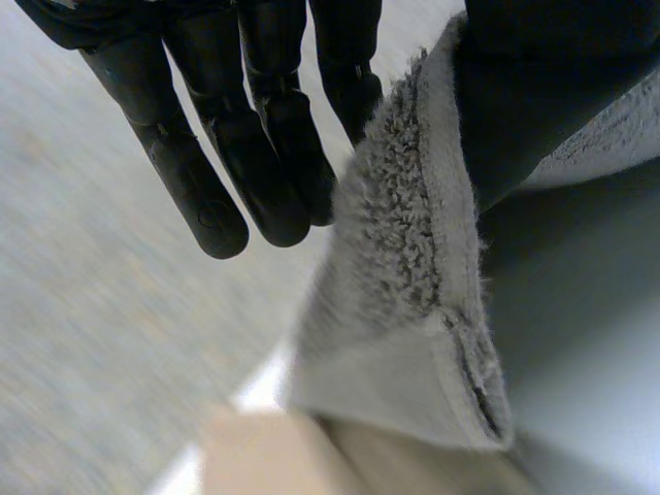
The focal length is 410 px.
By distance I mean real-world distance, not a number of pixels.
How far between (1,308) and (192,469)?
0.292 meters

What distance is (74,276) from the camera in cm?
49.3

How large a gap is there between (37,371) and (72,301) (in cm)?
8.9

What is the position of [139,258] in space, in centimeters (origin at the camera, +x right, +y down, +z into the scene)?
(-24.6, 0.9, 51.8)

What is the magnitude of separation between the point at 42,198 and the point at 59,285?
0.350 feet

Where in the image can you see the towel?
(413, 299)

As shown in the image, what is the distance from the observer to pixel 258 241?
1.871 feet

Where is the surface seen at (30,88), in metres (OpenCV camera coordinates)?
(-0.364, -0.197, 0.486)

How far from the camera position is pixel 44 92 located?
491mm

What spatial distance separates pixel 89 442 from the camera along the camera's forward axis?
1.609 feet

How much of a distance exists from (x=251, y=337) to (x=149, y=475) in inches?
8.33

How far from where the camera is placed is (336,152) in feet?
2.028

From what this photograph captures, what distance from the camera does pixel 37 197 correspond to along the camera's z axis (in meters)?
0.483

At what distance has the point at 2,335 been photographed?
46.6 centimetres

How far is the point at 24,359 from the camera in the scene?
47.2 cm
